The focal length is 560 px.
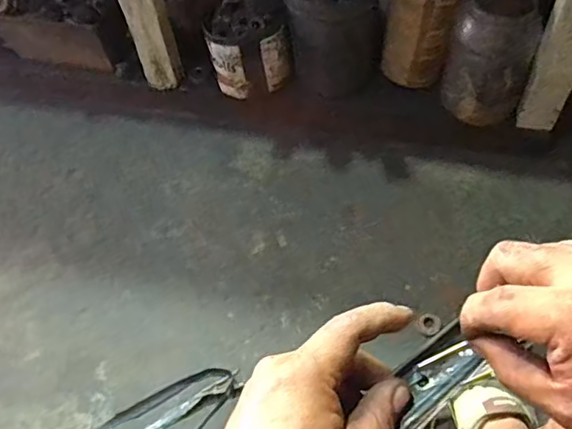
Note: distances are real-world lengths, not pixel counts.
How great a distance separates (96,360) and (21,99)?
64.4 centimetres

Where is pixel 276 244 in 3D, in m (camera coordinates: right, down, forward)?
(-0.014, 0.050, 1.049)

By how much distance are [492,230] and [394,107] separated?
0.995 ft

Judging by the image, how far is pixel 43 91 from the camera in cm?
125.9

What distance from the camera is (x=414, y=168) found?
3.653 ft

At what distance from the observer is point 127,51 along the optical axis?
1143mm

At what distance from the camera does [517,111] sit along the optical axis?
98.3 cm

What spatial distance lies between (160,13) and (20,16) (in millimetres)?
309

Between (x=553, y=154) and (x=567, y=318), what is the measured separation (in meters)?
0.902

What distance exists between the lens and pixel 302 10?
3.041 feet

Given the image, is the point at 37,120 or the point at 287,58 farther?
the point at 37,120

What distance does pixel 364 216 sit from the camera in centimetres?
105.6

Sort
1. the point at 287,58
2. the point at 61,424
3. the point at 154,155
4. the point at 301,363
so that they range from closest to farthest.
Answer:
1. the point at 301,363
2. the point at 61,424
3. the point at 287,58
4. the point at 154,155

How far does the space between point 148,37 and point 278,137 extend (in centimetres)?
32.0

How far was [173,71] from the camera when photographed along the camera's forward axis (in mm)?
1103

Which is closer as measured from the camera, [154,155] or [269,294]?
[269,294]

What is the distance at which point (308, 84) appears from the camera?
1108 mm

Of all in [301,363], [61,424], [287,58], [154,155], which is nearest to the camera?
[301,363]

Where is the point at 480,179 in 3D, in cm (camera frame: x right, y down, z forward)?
(37.8, -7.0, 106.3)

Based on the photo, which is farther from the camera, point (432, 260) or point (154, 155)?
point (154, 155)

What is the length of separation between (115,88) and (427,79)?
64.7 cm

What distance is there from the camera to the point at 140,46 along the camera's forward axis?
42.02 inches

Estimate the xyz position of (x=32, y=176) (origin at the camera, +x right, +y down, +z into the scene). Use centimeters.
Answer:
(-51.6, -8.4, 119.9)
